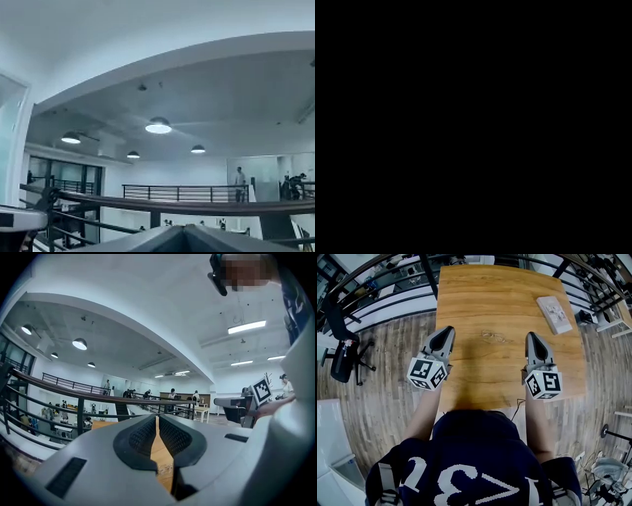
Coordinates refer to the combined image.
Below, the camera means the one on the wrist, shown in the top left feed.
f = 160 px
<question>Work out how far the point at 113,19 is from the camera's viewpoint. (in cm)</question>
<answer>Approx. 208.4 centimeters.</answer>
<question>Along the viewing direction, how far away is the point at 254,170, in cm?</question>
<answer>Approx. 571.8 centimeters.</answer>
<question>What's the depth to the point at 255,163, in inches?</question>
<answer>Approx. 227.3 inches.</answer>
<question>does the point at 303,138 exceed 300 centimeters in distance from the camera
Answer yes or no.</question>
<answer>Yes.</answer>
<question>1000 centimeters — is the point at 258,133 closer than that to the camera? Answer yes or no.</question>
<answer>Yes.</answer>
